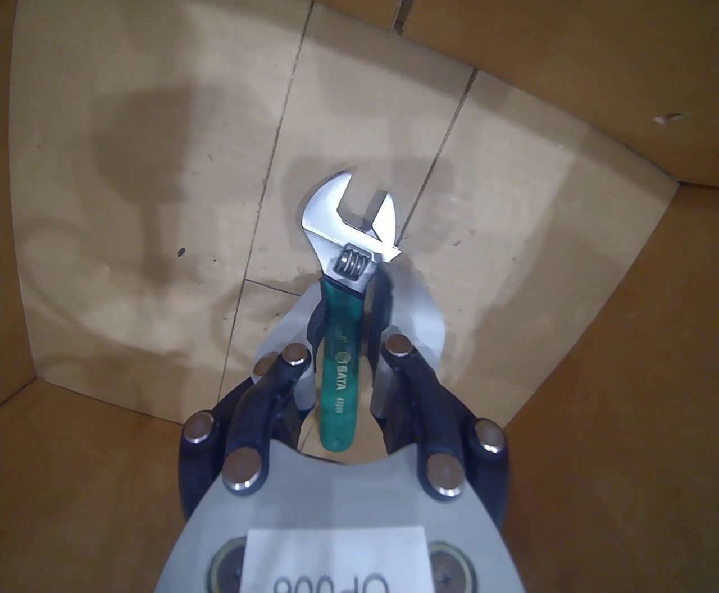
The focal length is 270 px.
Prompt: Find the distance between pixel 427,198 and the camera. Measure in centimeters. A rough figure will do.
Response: 11 centimeters

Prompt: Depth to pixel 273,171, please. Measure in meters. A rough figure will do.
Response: 0.11 meters

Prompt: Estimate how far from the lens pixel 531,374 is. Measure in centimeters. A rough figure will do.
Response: 15 centimeters

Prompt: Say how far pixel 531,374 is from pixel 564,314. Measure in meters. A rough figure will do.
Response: 0.04 meters

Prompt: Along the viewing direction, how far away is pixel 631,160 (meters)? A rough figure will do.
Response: 0.11 meters

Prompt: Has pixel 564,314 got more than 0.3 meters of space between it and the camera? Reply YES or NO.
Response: NO

